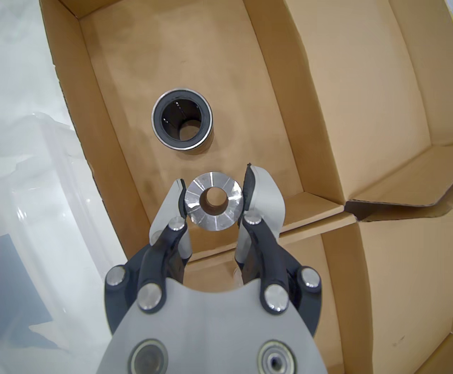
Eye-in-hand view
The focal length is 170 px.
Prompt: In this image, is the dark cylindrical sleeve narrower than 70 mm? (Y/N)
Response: Y

